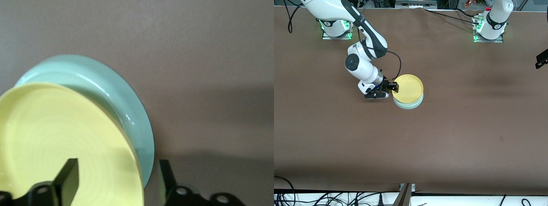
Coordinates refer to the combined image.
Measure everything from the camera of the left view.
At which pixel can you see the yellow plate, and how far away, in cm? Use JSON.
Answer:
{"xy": [59, 152], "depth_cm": 23.2}

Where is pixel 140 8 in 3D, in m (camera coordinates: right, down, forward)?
(0.003, -0.085, 0.194)

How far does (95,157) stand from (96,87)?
2.67 inches

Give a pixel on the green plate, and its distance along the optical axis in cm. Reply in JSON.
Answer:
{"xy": [115, 102], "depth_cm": 20.6}

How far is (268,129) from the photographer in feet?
0.60

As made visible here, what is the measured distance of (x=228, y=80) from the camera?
0.603 ft

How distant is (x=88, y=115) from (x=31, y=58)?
10.8cm

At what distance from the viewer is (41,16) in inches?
9.11

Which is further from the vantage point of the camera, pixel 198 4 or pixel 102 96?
pixel 102 96

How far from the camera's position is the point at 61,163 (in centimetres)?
23.5

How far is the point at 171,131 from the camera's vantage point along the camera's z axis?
8.35 inches

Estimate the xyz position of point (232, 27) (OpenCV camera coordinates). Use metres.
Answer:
(0.077, -0.061, 0.173)

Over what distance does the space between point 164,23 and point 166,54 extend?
0.087 feet

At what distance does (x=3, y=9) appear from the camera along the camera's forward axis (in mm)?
246

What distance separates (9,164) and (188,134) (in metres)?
0.21

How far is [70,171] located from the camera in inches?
5.60

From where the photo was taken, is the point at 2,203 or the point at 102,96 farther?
the point at 102,96

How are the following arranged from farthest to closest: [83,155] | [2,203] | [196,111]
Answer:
1. [83,155]
2. [196,111]
3. [2,203]

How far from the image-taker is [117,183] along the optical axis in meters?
0.21
